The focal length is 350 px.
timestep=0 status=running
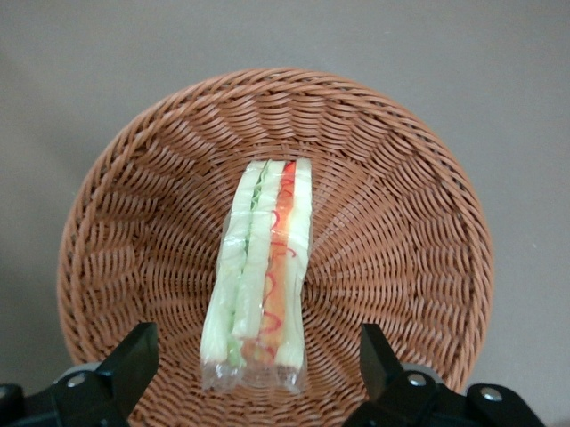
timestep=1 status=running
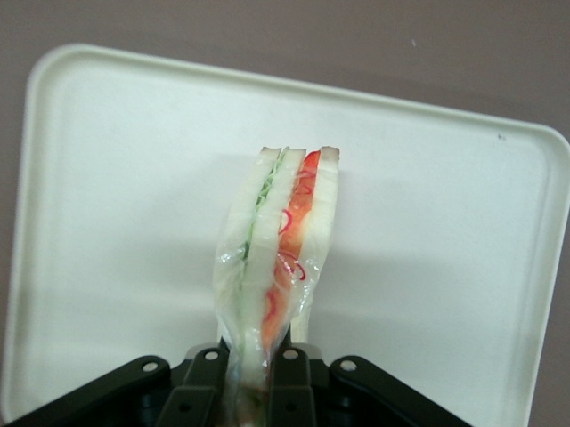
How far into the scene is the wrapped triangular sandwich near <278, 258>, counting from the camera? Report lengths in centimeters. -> It's roughly 12.8 centimeters from the lens.
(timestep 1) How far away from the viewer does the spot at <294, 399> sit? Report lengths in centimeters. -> Close to 8.8 centimeters.
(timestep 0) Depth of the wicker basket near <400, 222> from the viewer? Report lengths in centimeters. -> 27.1 centimeters from the camera.
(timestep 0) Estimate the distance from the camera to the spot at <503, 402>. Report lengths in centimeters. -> Looks like 9.1 centimeters.
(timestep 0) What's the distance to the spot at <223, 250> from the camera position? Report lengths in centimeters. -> Its depth is about 19.3 centimeters.
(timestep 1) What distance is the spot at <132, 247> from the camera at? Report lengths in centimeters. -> Roughly 23.4 centimeters.
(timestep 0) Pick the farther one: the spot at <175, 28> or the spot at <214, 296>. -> The spot at <175, 28> is farther.
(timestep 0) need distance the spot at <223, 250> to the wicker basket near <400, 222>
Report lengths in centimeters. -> 14.7 centimeters or so.
